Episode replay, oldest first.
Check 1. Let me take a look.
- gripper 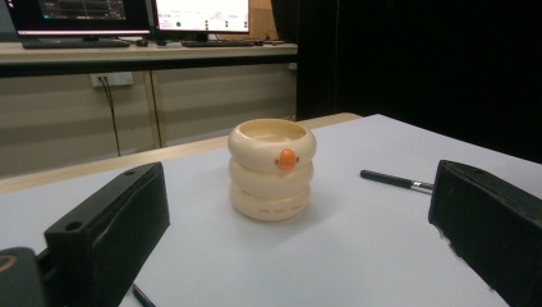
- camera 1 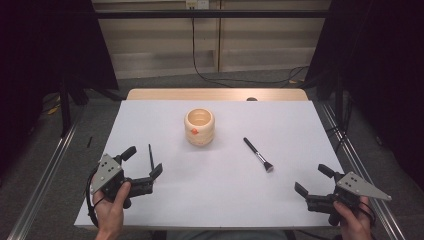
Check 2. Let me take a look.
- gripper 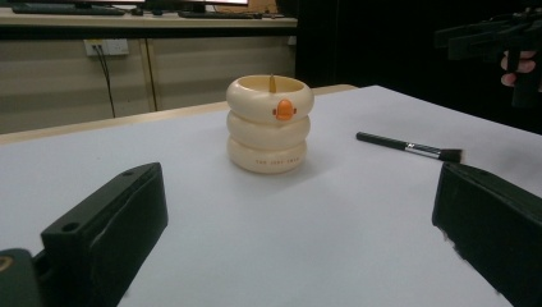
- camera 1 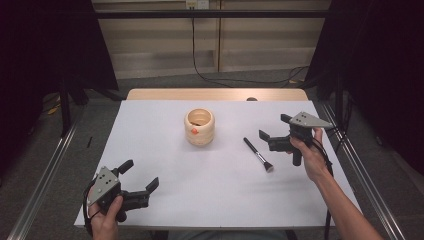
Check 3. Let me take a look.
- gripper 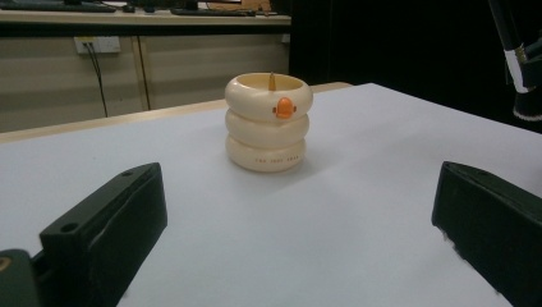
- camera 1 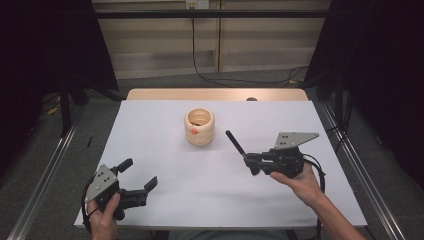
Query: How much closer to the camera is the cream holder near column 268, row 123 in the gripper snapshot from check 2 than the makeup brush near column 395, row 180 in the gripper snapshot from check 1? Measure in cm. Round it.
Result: 11 centimeters
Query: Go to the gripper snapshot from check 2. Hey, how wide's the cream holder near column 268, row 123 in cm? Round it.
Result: 10 centimeters
